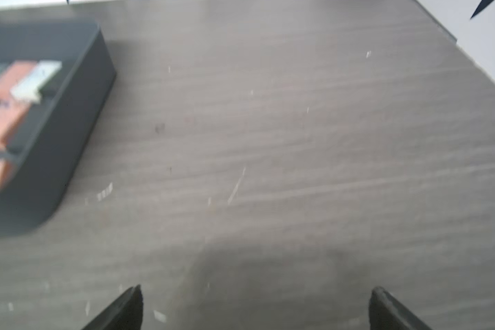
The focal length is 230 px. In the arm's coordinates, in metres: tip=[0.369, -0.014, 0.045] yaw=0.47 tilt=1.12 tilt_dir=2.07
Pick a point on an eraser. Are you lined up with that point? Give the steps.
Eraser: pixel (26, 92)
Spot straight below the gripper: (266, 311)
Error right in the picture ≈ -0.216 m
Error up in the picture ≈ 0.159 m
Picture right, in the arm's axes = (cos(yaw), sin(yaw)) = (cos(0.47), sin(0.47)) = (0.892, 0.453)
Picture up, in the arm's axes = (-sin(yaw), cos(yaw)) = (-0.453, 0.892)
Move = error right × picture right + error up × picture up = -0.216 × (0.892, 0.453) + 0.159 × (-0.453, 0.892) = (-0.265, 0.044) m
Target = tip + move = (0.369, -0.014) + (-0.265, 0.044) = (0.104, 0.030) m
Length of the move = √((-0.265)² + 0.044²) = 0.269 m
Lined up (within 0.02 m)? 0.269 ≥ 0.02, so no
